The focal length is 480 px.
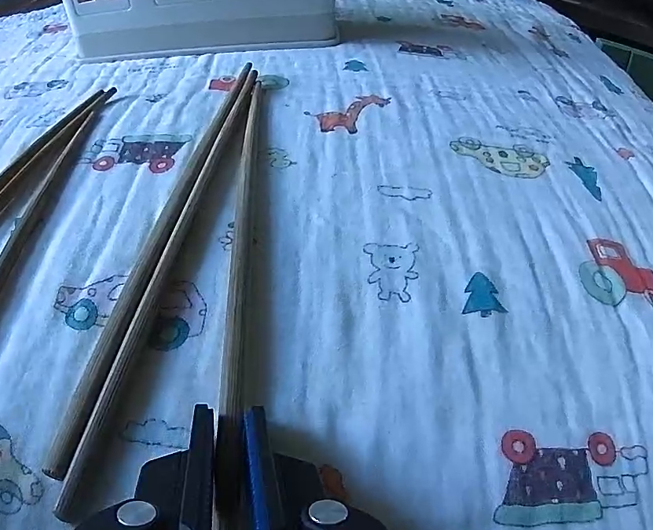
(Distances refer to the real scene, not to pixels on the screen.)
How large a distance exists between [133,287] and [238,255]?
38 mm

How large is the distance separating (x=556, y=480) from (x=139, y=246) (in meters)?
0.16

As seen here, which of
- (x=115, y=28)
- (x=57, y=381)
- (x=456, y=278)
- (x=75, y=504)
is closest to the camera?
(x=75, y=504)

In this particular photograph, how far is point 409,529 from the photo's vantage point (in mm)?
109

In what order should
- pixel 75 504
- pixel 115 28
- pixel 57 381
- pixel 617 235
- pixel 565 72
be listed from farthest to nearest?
pixel 565 72
pixel 115 28
pixel 617 235
pixel 57 381
pixel 75 504

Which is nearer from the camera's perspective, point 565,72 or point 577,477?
point 577,477

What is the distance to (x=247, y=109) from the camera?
235 millimetres

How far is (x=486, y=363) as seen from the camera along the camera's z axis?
14.4 cm

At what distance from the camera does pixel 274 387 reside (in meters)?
0.14

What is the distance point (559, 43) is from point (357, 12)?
18.3 centimetres

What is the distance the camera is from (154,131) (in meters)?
0.22

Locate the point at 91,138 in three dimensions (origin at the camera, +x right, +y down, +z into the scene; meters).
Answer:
(-0.117, -0.067, 0.222)

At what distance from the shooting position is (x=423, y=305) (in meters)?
0.16

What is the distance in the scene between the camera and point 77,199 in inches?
7.42

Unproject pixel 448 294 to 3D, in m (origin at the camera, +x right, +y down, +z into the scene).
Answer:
(0.042, 0.010, 0.162)

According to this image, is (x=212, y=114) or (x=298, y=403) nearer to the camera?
(x=298, y=403)

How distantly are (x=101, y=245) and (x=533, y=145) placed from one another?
0.21 m

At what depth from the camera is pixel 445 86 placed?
10.74 inches

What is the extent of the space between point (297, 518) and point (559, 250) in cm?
15.0

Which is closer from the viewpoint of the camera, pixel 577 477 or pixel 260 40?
pixel 577 477

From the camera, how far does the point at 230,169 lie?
20.2cm

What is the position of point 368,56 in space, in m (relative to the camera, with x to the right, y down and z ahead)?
(0.032, -0.137, 0.299)

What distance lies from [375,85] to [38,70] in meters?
0.25
